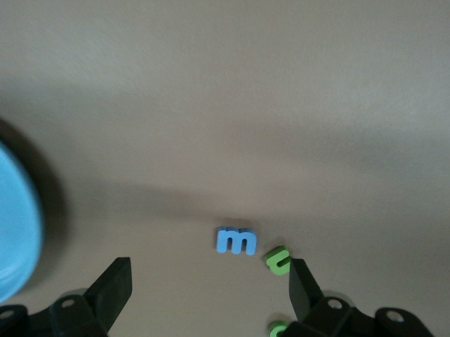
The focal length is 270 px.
**Question:** In this wrist-cam shot, is the blue plate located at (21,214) on the left or the right side of the fingers?
**Answer:** From what I can see, left.

**Question:** In gripper-forward terms, how far away is the blue plate from the tips?
**Answer:** Something like 0.088 m.

**Question:** vertical distance from gripper axis to the blue plate (gripper frame)?
**Answer:** Roughly 0.015 m up.

